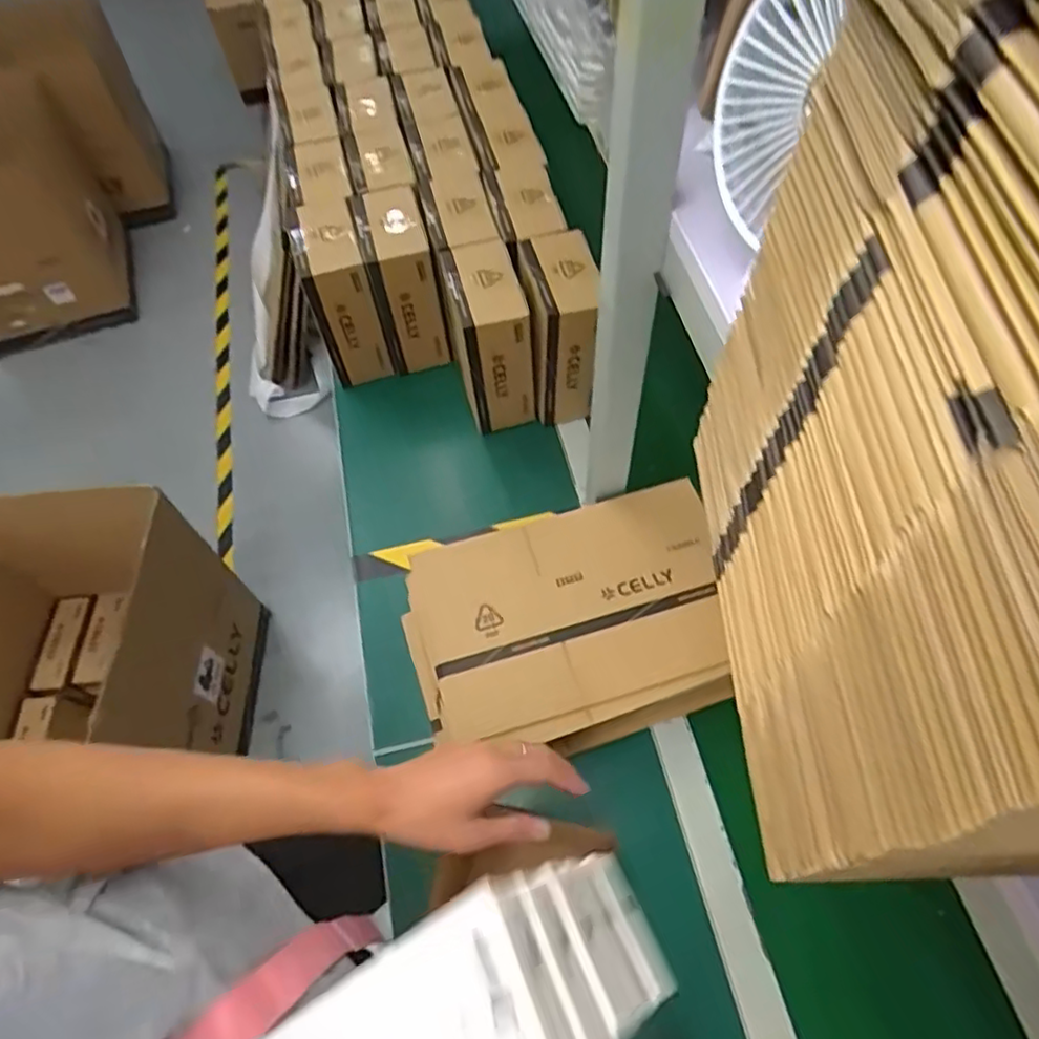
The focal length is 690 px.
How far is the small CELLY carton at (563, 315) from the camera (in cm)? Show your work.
Endpoints: (553, 232), (576, 421)
Physical size ≈ 24.8 cm
Size in pixels = √((576 − 553)² + (421 − 232)²) = 190 px
Depth = focal length × physical size / size in pixels = 690 × 24.8 / 190 = 90.1 cm
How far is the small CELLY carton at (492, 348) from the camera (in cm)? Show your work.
Endpoints: (474, 244), (507, 429)
Physical size ≈ 24.4 cm
Size in pixels = √((507 − 474)² + (429 − 244)²) = 188 px
Depth = focal length × physical size / size in pixels = 690 × 24.4 / 188 = 89.6 cm
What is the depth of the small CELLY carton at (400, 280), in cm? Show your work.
Endpoints: (383, 189), (425, 370)
Physical size ≈ 25.7 cm
Size in pixels = √((425 − 383)² + (370 − 189)²) = 186 px
Depth = focal length × physical size / size in pixels = 690 × 25.7 / 186 = 95.3 cm
